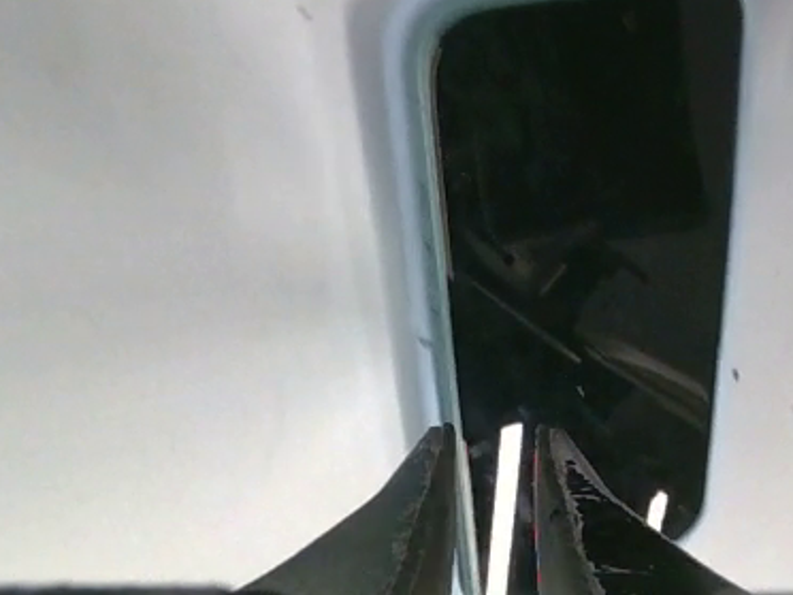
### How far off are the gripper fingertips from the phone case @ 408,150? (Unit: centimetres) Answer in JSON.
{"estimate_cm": 5.9}

